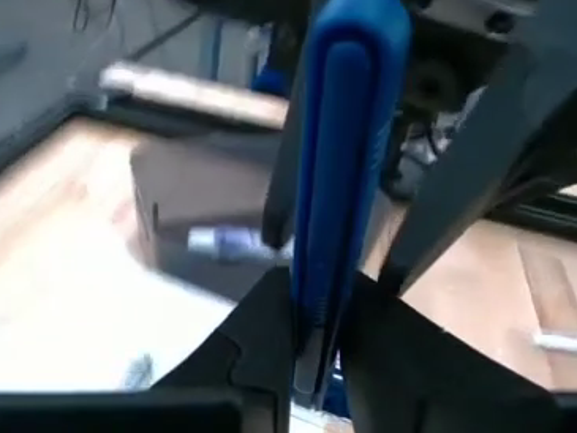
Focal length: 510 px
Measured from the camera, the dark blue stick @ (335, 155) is 0.063 metres away.
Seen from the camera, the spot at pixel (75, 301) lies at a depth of 0.378 metres.
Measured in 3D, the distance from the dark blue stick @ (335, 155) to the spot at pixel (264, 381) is 0.029 metres.
